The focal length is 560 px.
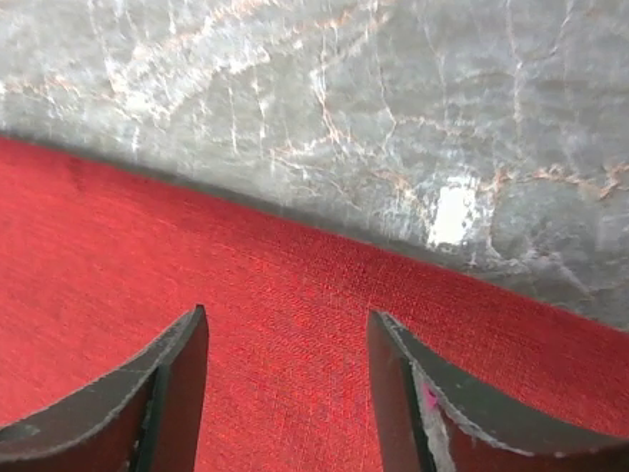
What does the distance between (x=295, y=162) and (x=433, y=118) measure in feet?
0.187

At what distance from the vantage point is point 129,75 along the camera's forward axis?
10.37 inches

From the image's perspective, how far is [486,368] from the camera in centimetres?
17.2

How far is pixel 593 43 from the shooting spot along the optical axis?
6.21 inches

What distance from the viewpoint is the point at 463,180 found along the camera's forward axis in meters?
0.181

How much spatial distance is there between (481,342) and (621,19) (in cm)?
9.9

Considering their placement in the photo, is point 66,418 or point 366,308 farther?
point 366,308

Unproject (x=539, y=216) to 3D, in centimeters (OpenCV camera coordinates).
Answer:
(6.8, -0.6, 17.0)

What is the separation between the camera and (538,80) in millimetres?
167

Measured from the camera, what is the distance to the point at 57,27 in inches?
11.45

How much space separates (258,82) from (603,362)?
0.510ft

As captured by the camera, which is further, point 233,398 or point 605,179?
point 233,398

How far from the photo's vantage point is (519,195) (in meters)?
0.173

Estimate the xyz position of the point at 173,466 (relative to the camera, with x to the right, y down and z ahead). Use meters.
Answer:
(-0.026, 0.043, 0.102)

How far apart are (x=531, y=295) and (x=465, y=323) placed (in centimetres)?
2.2

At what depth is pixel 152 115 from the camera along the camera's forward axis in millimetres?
258

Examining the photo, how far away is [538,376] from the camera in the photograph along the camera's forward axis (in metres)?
0.163

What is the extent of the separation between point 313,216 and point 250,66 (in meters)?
0.066

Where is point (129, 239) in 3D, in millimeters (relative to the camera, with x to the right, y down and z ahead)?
(-92, 2, 275)

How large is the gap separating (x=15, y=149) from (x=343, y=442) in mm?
248

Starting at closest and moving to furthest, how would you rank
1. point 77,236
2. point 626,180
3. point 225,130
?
1. point 626,180
2. point 225,130
3. point 77,236

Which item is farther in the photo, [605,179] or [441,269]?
[441,269]

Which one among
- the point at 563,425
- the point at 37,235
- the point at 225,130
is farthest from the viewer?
the point at 37,235
